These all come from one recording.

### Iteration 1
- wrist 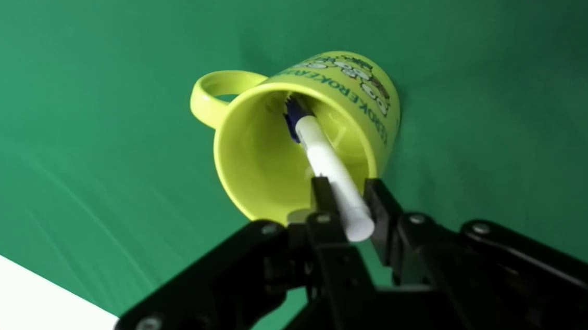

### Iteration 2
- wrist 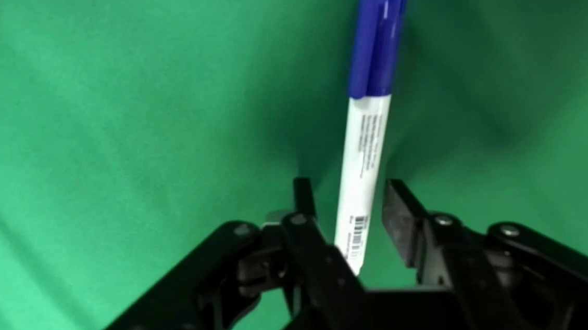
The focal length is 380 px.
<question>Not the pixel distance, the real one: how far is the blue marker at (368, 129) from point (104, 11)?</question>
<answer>4.3 inches</answer>
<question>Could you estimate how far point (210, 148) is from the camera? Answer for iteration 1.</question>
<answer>12.8 inches</answer>
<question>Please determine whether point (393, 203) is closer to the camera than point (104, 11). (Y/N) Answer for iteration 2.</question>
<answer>N</answer>
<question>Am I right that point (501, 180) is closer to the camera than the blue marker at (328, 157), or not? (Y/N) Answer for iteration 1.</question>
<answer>N</answer>
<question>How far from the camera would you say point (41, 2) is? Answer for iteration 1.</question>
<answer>12.9 inches</answer>
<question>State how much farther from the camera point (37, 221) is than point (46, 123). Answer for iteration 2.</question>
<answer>1.0 inches</answer>
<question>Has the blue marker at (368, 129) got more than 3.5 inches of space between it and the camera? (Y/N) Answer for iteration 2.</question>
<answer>Y</answer>
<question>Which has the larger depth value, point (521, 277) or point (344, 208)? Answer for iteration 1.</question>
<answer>Point (344, 208)</answer>
